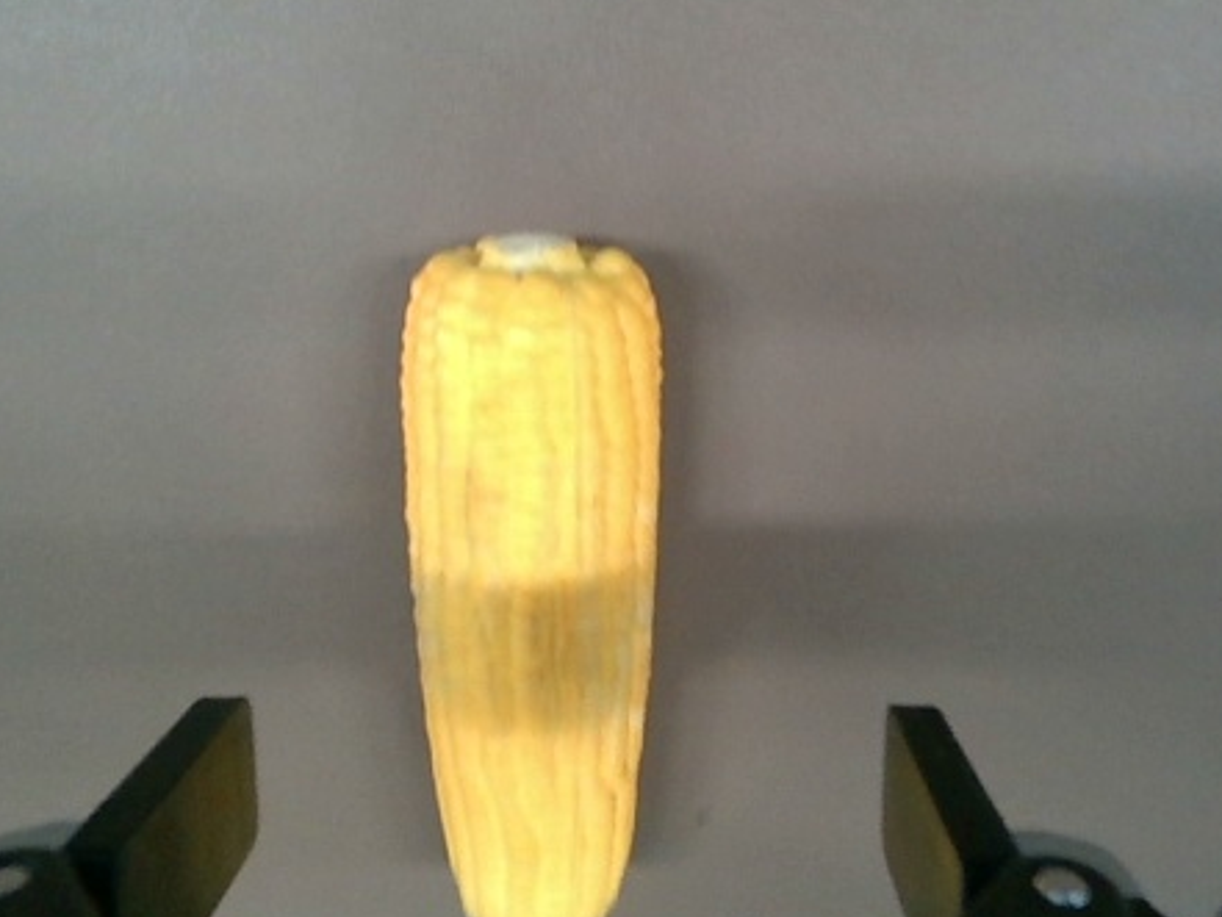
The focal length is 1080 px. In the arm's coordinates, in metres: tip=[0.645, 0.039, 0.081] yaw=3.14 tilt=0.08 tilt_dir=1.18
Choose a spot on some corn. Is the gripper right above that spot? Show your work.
Corn: pixel (527, 333)
Where the gripper would land: (598, 604)
Error right in the picture ≈ -0.012 m
Error up in the picture ≈ 0.054 m
Picture right, in the arm's axes = (cos(yaw), sin(yaw)) = (cos(3.14), sin(3.14)) = (-1.000, 0.002)
Picture up, in the arm's axes = (-sin(yaw), cos(yaw)) = (-0.002, -1.000)
Move = error right × picture right + error up × picture up = -0.012 × (-1.000, 0.002) + 0.054 × (-0.002, -1.000) = (0.012, -0.054) m
Goal = tip + move = (0.645, 0.039) + (0.012, -0.054) = (0.657, -0.015) m
Length of the move = √(0.012² + (-0.054)²) = 0.055 m
Lined up (within 0.02 m)? 0.055 ≥ 0.02, so no
